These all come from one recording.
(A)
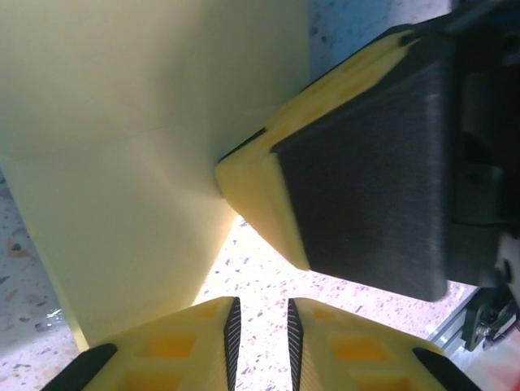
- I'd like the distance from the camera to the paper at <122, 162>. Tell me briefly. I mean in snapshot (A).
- The paper at <122, 162> sits about 8.8 cm away.
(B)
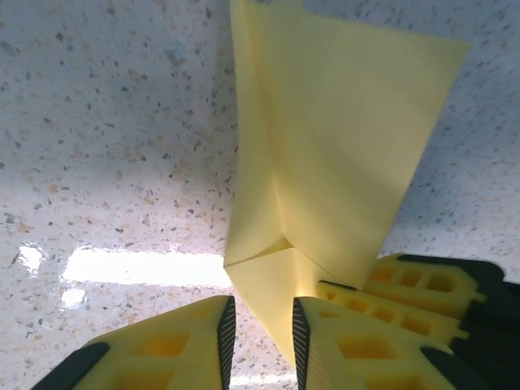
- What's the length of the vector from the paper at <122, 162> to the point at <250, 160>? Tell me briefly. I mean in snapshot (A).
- It comes to 3.7 cm.
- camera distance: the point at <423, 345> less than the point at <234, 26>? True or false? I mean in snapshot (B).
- True
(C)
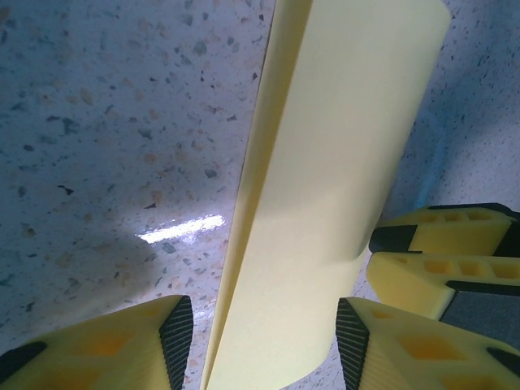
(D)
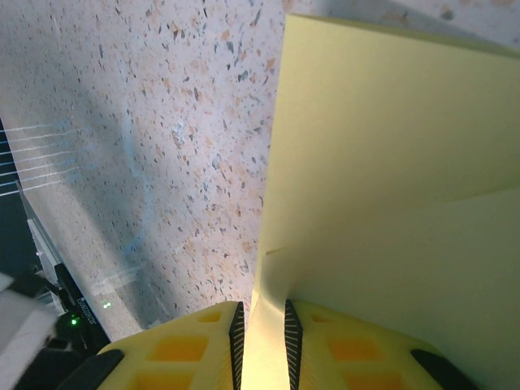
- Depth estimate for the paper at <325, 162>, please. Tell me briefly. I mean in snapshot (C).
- Close to 12.6 cm.
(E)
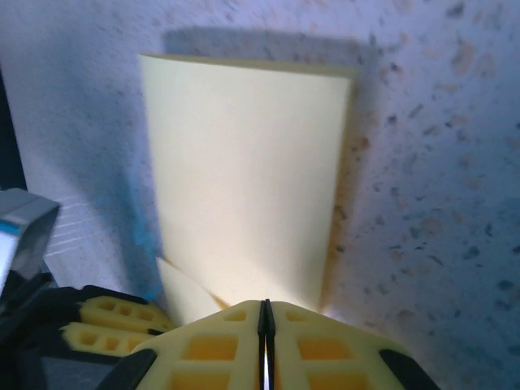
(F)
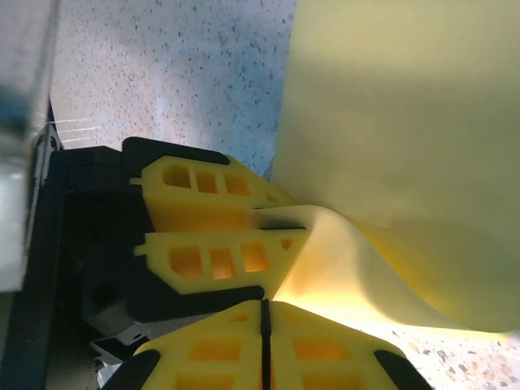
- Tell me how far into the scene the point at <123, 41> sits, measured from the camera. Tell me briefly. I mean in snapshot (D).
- Somewhere near 12.0 cm.
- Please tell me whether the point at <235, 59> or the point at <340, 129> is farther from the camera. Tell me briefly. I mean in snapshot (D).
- It's the point at <235, 59>.
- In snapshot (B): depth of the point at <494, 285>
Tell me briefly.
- It's roughly 10.7 cm from the lens.
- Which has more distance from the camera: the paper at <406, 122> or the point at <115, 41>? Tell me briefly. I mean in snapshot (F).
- The point at <115, 41> is more distant.
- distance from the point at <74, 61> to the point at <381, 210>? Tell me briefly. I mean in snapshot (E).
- 23.8 cm or so.
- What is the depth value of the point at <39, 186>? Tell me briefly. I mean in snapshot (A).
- Maybe 7.8 cm.
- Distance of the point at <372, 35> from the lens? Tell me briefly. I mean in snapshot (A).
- Its depth is about 12.8 cm.
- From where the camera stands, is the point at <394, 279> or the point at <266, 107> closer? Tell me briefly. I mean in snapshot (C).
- It's the point at <266, 107>.
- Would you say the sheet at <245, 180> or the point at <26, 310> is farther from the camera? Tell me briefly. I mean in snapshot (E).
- The point at <26, 310>.
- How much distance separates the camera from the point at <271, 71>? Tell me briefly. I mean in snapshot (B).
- Roughly 12.3 cm from the viewpoint.
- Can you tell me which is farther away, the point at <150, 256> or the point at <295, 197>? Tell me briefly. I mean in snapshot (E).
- The point at <150, 256> is the farther one.
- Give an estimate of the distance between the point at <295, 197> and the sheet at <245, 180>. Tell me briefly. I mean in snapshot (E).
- Roughly 2.0 cm.
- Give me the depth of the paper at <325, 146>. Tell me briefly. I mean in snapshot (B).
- About 12.1 cm from the camera.
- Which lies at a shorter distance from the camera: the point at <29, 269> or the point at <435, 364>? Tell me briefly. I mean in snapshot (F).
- I'd say the point at <29, 269>.
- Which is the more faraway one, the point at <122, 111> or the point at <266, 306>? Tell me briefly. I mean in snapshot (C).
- The point at <266, 306> is further away.
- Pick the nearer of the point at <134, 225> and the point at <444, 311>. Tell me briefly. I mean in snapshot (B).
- The point at <444, 311> is closer to the camera.
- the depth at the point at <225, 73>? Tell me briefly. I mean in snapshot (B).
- Estimated at 13.1 cm.
